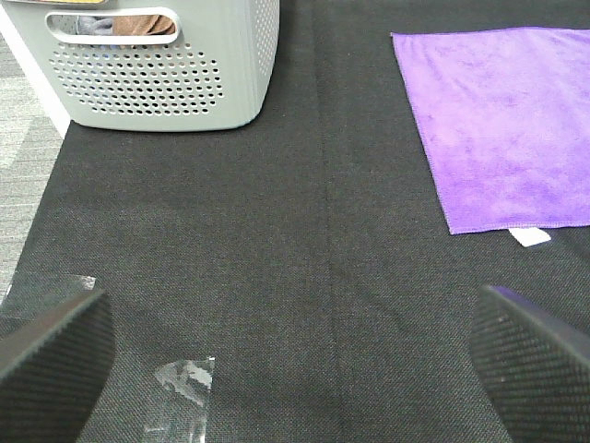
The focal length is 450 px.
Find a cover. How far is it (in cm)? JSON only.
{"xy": [185, 393], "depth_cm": 33.0}
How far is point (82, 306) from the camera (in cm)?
10.4
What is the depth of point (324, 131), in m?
0.50
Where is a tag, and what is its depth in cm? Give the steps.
Position in the image: (530, 237)
Edge pixels: (514, 237), (551, 236)
Size in the image = √((551 − 514)² + (237 − 236)²) = 37 px
Physical size ≈ 3.3 cm
Depth = focal length × physical size ÷ size in the image = 450 × 3.3 ÷ 37 = 40.1 cm
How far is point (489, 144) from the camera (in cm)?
48.9
